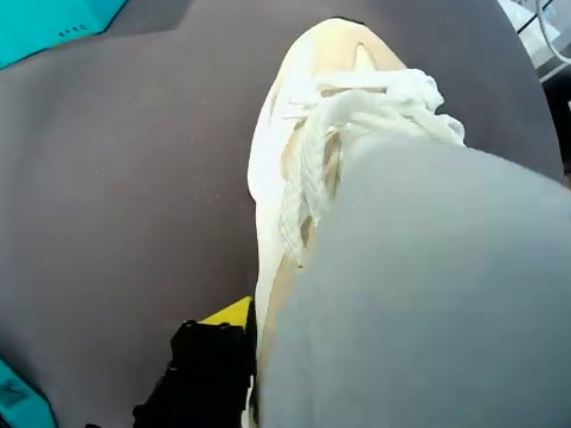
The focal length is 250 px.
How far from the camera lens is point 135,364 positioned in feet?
0.447

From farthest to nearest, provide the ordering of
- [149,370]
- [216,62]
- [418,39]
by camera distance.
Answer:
[418,39] > [216,62] > [149,370]

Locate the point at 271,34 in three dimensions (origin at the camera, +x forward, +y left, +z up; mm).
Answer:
(171, 10, 149)

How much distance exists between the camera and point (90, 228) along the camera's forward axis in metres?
0.144

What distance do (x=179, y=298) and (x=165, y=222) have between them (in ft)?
0.165

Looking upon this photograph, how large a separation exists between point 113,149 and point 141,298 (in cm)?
11.0

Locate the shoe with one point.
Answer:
(300, 126)

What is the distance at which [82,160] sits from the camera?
0.148 m

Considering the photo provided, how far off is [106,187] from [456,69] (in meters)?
0.344

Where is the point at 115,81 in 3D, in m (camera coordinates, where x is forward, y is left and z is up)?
(0.156, 0.145, 0.113)

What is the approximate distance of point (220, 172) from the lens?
0.156m

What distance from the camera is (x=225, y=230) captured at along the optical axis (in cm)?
15.3

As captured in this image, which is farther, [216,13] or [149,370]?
[216,13]

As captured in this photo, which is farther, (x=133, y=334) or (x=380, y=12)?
(x=380, y=12)

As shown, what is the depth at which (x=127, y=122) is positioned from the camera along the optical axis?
0.154 metres

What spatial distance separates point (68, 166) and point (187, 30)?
0.518 ft

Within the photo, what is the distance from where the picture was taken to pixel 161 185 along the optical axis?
152mm

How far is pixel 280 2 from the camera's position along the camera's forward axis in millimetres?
177
